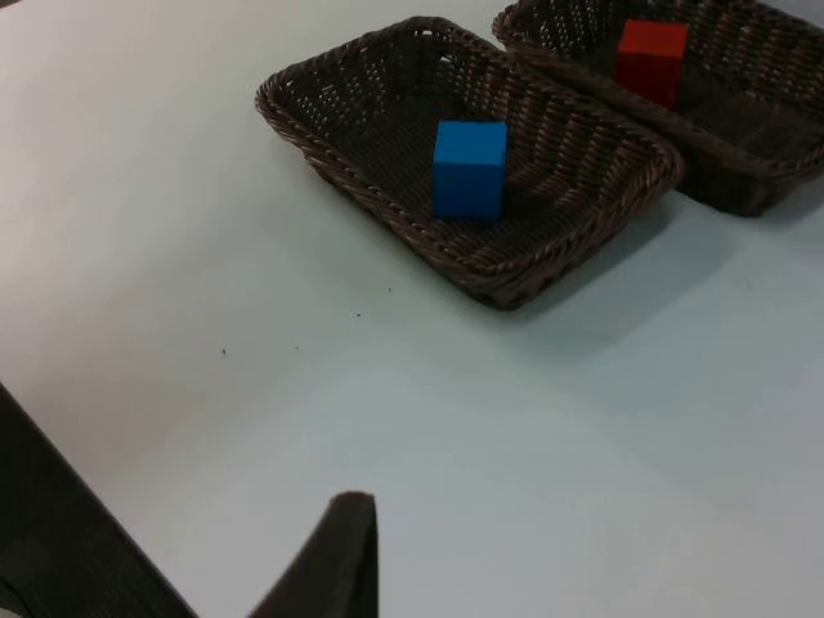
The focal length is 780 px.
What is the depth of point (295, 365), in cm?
50.8
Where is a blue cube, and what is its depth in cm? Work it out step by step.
Pixel: (470, 148)
Opposite edges: (466, 217), (471, 123)
Span in the image = √((471 − 466)² + (217 − 123)²) = 94 px
Physical span ≈ 6.7 cm
Distance = focal length × physical span / span in the image = 780 × 6.7 / 94 = 55.6 cm
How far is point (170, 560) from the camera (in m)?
0.422
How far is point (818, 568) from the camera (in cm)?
40.5
